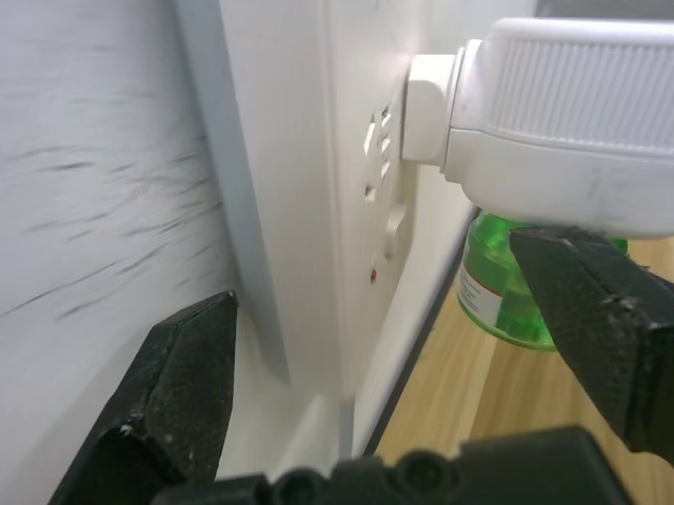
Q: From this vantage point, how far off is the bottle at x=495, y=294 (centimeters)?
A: roughly 12.5 cm
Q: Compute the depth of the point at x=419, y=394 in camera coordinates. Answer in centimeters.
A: roughly 32.9 cm
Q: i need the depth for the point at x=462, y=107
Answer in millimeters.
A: roughly 97 mm
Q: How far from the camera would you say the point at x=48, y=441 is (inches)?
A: roughly 3.2 in
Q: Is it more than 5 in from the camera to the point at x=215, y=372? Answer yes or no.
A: no
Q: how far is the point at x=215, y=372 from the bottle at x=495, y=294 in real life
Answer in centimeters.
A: roughly 8.4 cm
